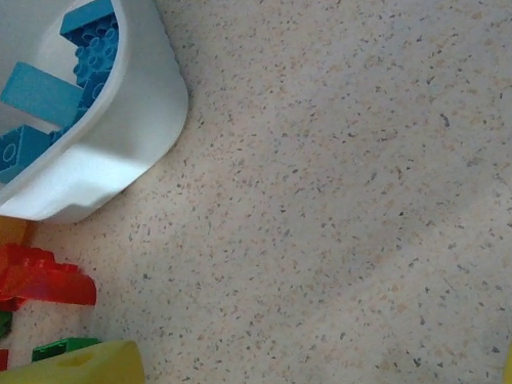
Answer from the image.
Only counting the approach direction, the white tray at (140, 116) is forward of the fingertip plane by 15.6 cm.
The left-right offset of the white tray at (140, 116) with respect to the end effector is 10.0 cm left.
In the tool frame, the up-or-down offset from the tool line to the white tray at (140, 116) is 2.1 cm up.
